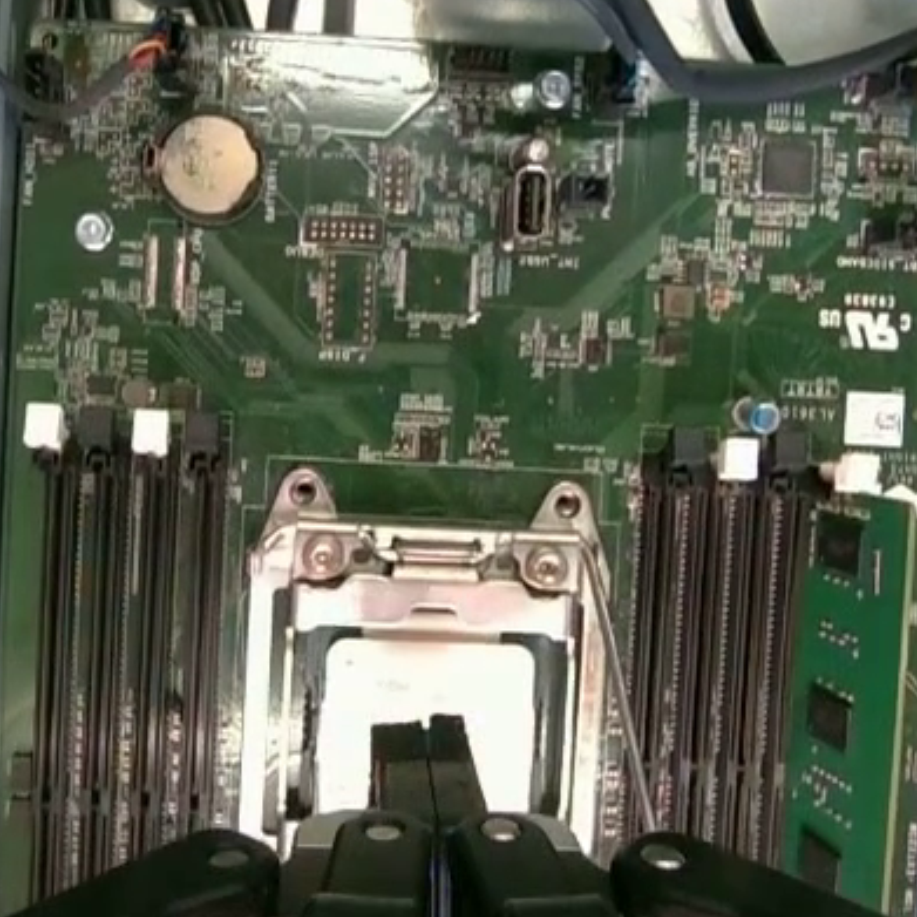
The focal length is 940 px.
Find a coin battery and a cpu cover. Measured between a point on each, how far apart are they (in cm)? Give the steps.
Coin battery: at (205, 167), depth ≈ 18.9 cm
Cpu cover: at (432, 561), depth ≈ 19.1 cm
Gap across the image ≈ 9.3 cm
Depth gap = 19.1 - 18.9 = 0.2 cm
Straight-line distance = sqrt(gap across the image^2 + depth gap^2) = sqrt(9.3^2 + 0.2^2) = 9.3 cm
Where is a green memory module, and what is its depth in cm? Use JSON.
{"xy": [843, 681], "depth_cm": 18.0}
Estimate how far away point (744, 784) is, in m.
0.20
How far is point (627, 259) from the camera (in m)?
0.20
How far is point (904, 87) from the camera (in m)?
0.19
